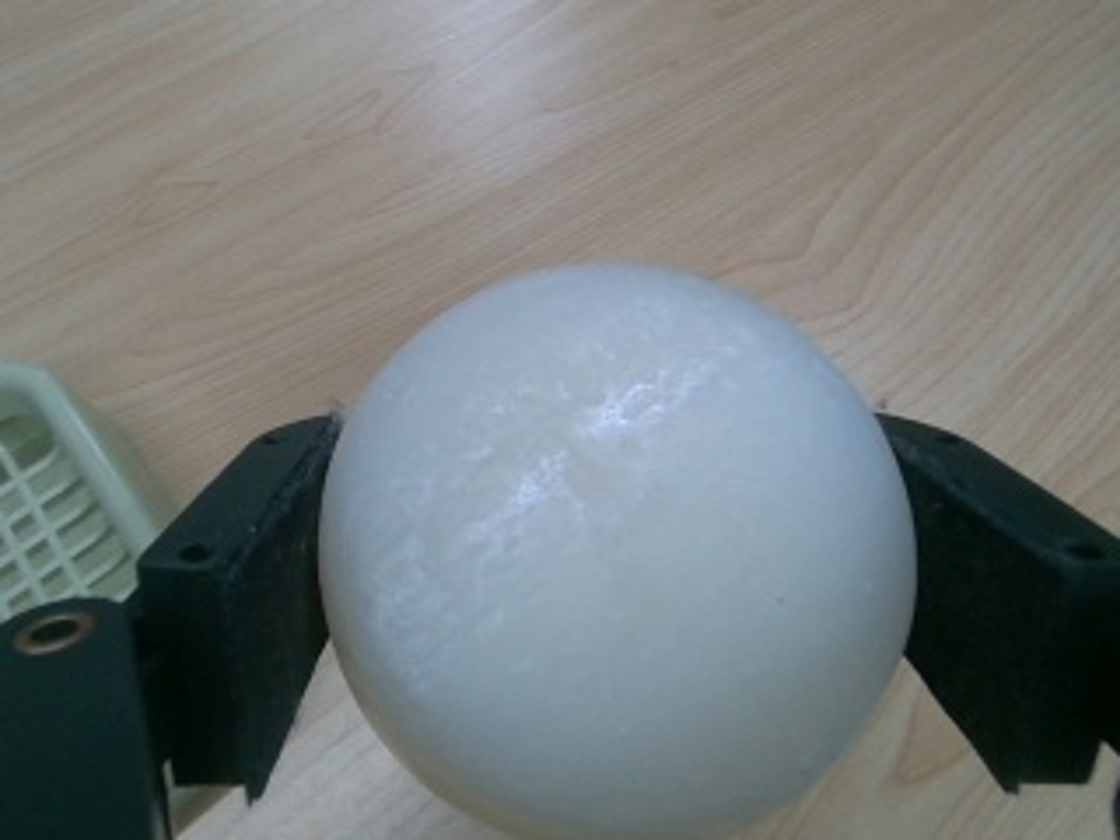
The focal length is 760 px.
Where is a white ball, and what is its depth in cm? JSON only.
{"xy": [617, 526], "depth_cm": 7.0}
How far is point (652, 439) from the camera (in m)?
0.072
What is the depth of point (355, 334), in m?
0.244
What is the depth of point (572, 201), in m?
0.267
